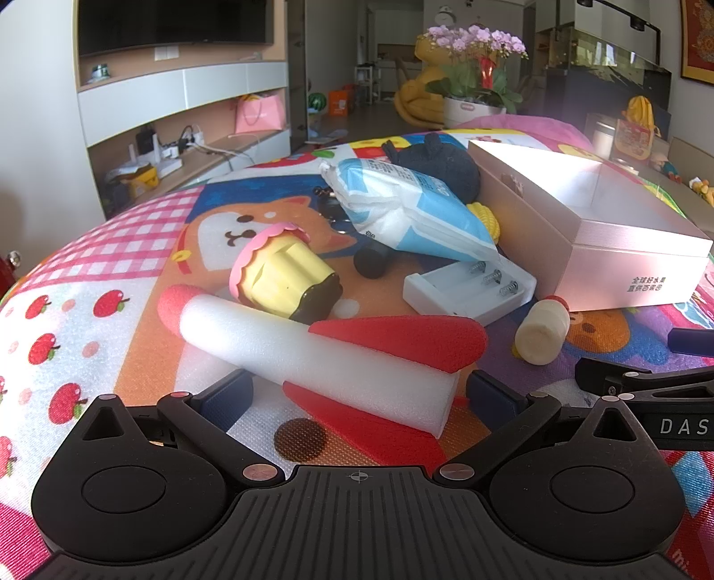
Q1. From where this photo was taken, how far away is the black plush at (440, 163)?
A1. 10.1 inches

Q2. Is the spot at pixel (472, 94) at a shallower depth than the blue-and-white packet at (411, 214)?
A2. no

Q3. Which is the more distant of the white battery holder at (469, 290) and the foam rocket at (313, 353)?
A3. the white battery holder

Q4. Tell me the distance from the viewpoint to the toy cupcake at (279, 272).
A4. 6.4 inches

